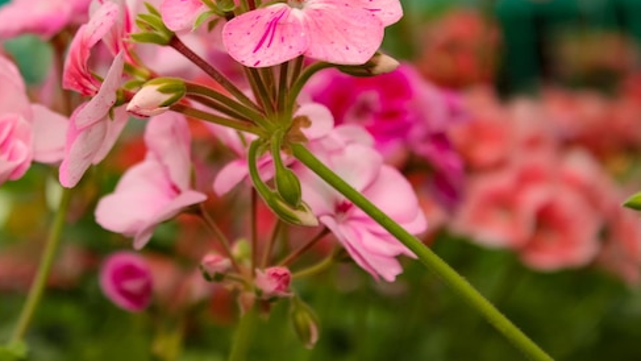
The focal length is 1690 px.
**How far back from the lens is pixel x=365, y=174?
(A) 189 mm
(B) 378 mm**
(B)

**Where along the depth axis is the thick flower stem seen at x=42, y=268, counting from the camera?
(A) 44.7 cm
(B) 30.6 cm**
(A)

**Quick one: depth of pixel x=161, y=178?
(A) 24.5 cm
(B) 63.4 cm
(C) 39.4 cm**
(C)

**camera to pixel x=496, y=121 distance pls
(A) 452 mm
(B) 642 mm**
(B)

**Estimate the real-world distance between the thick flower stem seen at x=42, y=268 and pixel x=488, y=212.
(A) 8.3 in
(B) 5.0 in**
(A)

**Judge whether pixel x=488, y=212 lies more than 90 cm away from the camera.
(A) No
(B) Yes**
(A)

